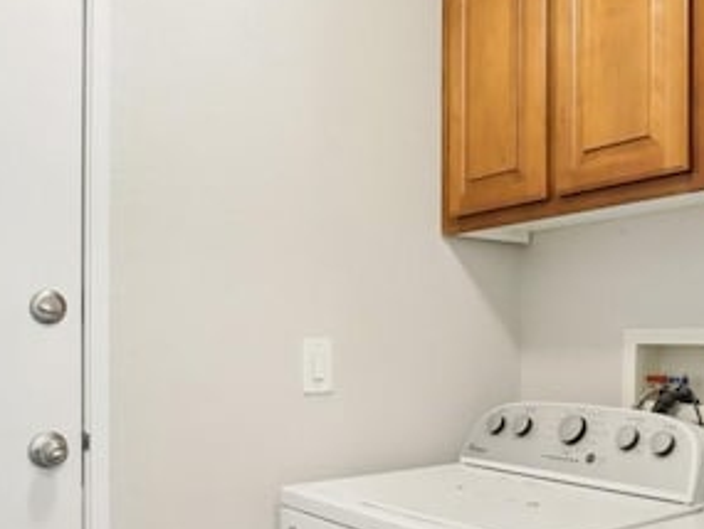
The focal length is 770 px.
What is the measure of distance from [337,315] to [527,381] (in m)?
0.63

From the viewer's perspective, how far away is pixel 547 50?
1685mm

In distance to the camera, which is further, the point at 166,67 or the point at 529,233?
the point at 529,233

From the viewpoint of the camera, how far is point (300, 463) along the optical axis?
1.69m

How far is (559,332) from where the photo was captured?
1991 millimetres

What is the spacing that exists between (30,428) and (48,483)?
0.11 metres

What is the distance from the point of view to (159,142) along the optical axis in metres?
1.58

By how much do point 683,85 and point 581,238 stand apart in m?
0.62

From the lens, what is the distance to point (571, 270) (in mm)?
1975

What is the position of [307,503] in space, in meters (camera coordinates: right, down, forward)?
(-0.09, 0.48, 1.52)

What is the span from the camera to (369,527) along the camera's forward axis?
1.33 m

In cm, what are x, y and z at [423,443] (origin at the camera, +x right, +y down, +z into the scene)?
(18, 45, 188)

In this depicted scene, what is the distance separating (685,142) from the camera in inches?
54.6

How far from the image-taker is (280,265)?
171 cm

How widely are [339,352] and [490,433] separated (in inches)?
16.9

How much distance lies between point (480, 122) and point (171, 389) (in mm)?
939

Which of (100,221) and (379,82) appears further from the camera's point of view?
(379,82)

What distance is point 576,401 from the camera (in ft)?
6.25

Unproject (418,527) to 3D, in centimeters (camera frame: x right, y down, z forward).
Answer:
(11, 44, 123)

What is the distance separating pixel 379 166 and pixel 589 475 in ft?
2.84

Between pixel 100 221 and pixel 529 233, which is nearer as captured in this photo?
pixel 100 221
